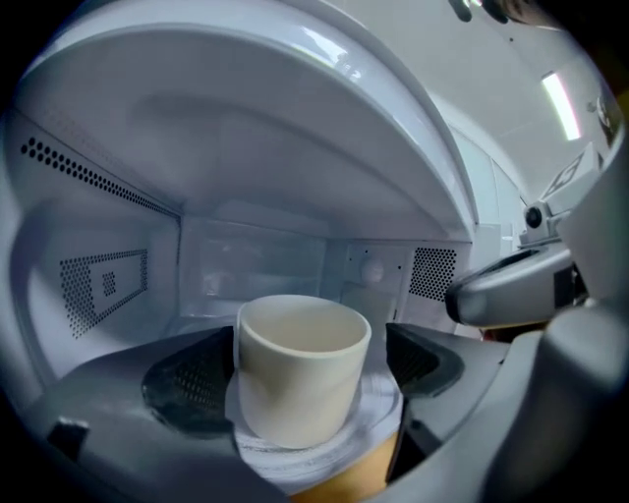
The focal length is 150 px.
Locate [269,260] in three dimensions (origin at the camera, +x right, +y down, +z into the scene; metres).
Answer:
(-0.089, 0.017, 0.287)

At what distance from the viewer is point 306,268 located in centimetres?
32.4

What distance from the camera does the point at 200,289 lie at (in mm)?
233

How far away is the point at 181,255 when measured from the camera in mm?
199

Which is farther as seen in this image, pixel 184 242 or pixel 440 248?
pixel 184 242

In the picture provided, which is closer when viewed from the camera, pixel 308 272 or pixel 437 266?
pixel 437 266

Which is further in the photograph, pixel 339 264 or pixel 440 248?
pixel 339 264

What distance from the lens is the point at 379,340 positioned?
188 millimetres

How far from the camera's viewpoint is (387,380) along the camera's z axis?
5.56 inches

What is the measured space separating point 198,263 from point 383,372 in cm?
33.8

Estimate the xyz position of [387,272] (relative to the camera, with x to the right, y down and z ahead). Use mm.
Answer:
(103, 29, 196)

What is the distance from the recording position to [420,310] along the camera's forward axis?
0.491 feet

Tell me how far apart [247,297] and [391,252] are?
0.907 ft

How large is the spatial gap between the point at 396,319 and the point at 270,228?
25.4cm

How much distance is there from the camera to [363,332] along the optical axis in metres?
0.086

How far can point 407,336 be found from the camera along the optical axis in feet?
0.175

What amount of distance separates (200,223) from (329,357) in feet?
0.891

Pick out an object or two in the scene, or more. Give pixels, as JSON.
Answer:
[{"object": "cream cylindrical cup", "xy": [294, 388]}]
